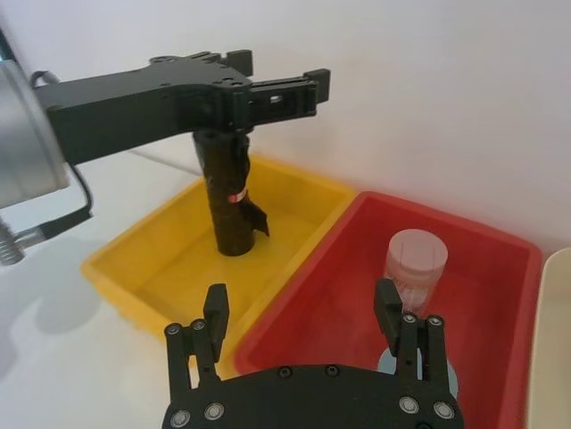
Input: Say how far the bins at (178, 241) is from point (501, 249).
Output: 35.2cm
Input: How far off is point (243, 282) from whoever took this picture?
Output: 39.8cm
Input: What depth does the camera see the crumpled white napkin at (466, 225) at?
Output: not found
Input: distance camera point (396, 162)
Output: 39.4cm
